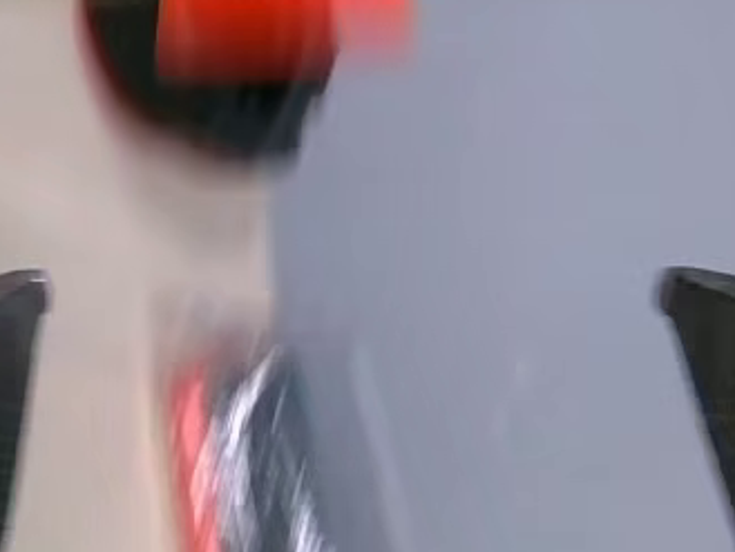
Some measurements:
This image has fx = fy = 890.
Hey, which is nearer the camera, the surface at (284, 526) or the surface at (273, 7)?
A. the surface at (284, 526)
B. the surface at (273, 7)
B

Using depth, how far is the surface at (206, 519) from the surface at (284, 526)?
A. 6 cm
B. 12 cm
C. 9 cm
A

Is the surface at (336, 18) in excess of 30 cm from the lens?
A. No
B. Yes
A

Give me the depth of the surface at (10, 421).
A. 21 cm
B. 9 cm
C. 34 cm
D. 14 cm
B

Compute the norm of the vector from the surface at (336, 18) to the surface at (720, 376).
A. 3 cm
B. 10 cm
C. 6 cm
D. 19 cm
C

Which one is closer to the lens, the surface at (206, 519) or the surface at (720, 376), in this image?
A. the surface at (206, 519)
B. the surface at (720, 376)
B

What's the spatial distance between the surface at (10, 421) and the surface at (273, 7)?
A. 1 cm
B. 6 cm
C. 12 cm
D. 3 cm
B

